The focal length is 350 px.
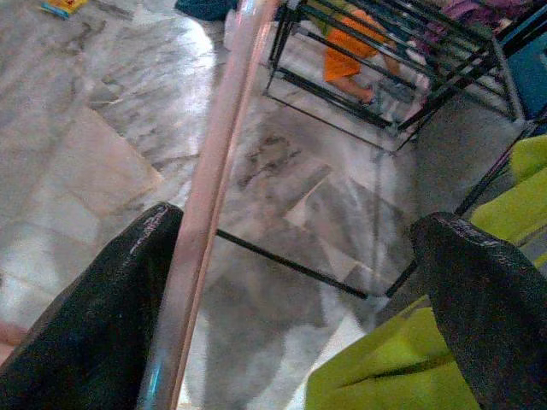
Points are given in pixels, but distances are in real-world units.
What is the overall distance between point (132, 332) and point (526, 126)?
81.7 centimetres

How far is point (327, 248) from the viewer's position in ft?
3.121

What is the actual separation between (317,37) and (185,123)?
0.492 metres

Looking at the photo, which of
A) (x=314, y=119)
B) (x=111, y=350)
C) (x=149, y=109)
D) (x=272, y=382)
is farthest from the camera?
(x=314, y=119)

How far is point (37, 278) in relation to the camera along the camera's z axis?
700 millimetres

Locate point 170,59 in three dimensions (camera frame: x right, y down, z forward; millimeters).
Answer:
(-342, -475, 1169)

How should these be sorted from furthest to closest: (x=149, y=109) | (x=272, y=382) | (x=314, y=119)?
(x=314, y=119) > (x=149, y=109) > (x=272, y=382)

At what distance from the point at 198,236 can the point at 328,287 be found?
844 mm

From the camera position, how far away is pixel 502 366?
6.7cm

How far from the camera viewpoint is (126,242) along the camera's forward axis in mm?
74

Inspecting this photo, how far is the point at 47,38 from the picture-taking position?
1047 mm

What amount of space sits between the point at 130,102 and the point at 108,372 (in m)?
1.080

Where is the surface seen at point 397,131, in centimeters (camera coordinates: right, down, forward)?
(47.1, -25.9, 129.7)

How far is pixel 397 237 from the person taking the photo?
1043 mm

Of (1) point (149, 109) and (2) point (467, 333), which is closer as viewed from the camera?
(2) point (467, 333)

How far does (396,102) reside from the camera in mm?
1308

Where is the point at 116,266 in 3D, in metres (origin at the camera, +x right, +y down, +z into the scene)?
(-0.030, 0.013, 0.066)

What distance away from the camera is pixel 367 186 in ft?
3.693

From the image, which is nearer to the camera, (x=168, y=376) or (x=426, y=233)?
(x=168, y=376)

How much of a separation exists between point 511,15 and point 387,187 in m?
0.757

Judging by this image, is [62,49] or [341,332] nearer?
[341,332]

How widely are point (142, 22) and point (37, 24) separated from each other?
1.042ft

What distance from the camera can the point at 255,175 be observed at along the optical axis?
1013 mm
